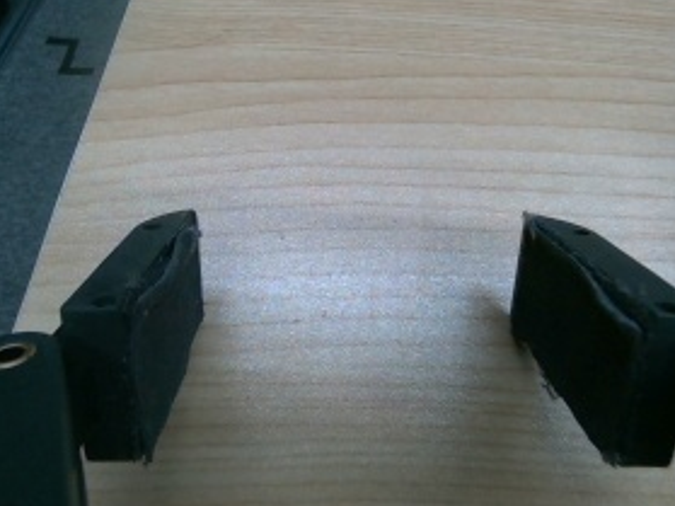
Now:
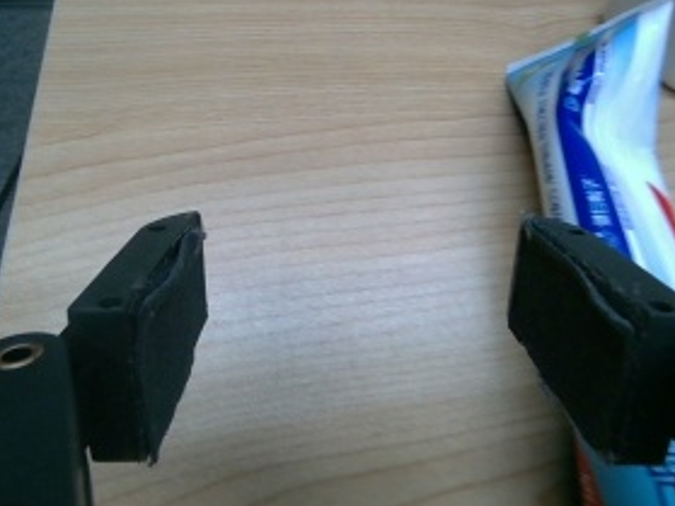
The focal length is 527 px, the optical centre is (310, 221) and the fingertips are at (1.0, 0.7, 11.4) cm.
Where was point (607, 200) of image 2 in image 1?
out of view
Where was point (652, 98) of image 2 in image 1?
out of view
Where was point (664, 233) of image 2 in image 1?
out of view
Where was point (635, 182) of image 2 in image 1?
out of view
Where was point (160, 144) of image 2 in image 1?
[276, 67]
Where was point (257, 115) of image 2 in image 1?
[404, 45]
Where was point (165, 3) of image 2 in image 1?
out of view
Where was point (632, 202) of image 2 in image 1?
out of view
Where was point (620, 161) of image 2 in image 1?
out of view
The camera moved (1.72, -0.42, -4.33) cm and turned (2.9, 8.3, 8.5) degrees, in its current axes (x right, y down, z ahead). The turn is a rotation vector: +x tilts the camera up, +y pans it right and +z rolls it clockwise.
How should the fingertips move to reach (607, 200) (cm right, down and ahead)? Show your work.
Match in image 1: out of view, so can't triangulate
Estimated depth ~ 13.7 cm
Right of the camera = (x - centre x) * depth / focal length = (607 - 310) * 13.7 / 527 = 7.7 cm
Down from the camera = (y - centre y) * depth / focal length = (200 - 221) * 13.7 / 527 = -0.5 cm
From the fingertips = (right, down, depth) - fingertips = (7.7, -0.5, 13.7) - (1.0, 0.7, 11.4) = (6.7, -1.2, 2.3) cm
Would closing now pinch that exact spot? no
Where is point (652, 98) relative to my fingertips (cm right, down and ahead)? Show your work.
Match in image 1: out of view, so can't triangulate
Estimated depth ~ 16.8 cm
Right of the camera = (x - centre x) * depth / focal length = (652 - 310) * 16.8 / 527 = 10.9 cm
Down from the camera = (y - centre y) * depth / focal length = (98 - 221) * 16.8 / 527 = -3.9 cm
From the fingertips = (right, down, depth) - fingertips = (10.9, -3.9, 16.8) - (1.0, 0.7, 11.4) = (9.9, -4.6, 5.4) cm
Would closing now pinch that exact spot? no
